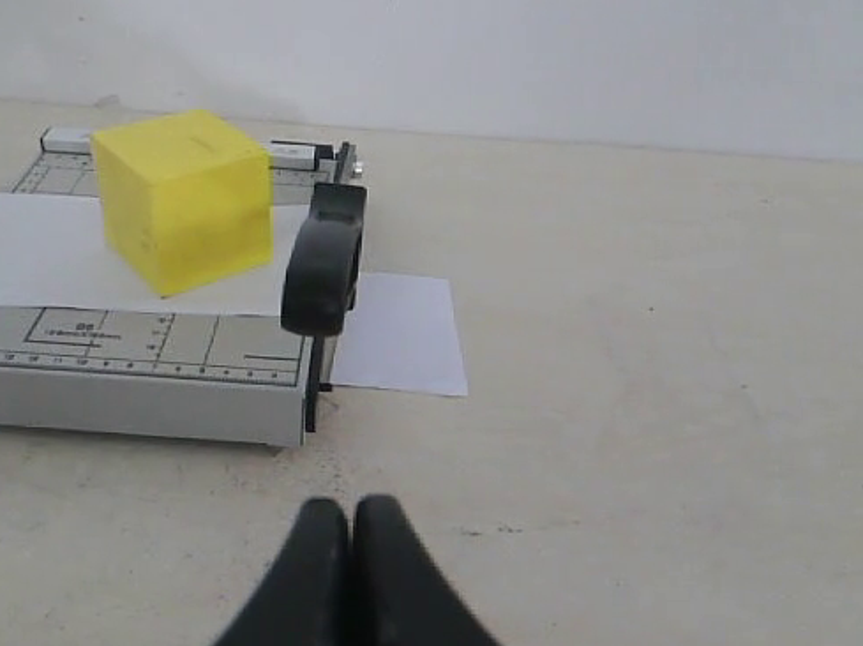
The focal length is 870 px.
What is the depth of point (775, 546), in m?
0.351
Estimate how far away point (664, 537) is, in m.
0.351
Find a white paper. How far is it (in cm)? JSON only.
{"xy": [399, 345], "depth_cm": 44.5}
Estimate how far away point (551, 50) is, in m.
0.614
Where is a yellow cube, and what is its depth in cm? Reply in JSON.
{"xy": [184, 179], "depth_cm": 37.5}
